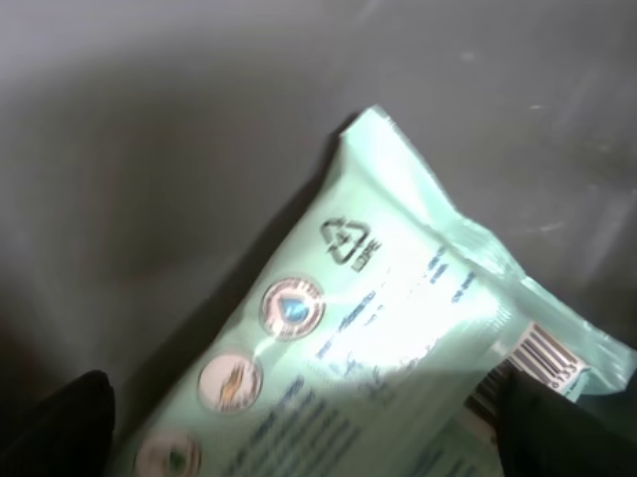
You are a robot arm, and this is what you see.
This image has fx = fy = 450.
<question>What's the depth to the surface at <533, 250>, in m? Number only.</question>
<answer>0.119</answer>
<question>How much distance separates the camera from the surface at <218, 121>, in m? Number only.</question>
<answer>0.115</answer>
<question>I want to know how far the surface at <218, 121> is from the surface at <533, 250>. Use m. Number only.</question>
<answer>0.089</answer>
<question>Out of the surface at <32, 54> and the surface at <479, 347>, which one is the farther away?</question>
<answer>surface at <32, 54></answer>
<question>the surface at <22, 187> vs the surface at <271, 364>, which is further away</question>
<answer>surface at <22, 187></answer>
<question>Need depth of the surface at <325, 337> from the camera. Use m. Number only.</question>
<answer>0.092</answer>
